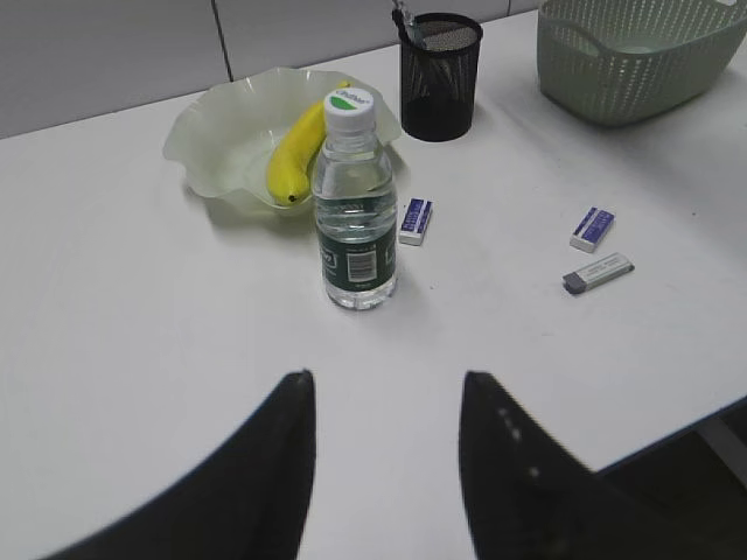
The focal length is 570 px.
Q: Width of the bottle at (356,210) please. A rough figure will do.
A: 53 mm
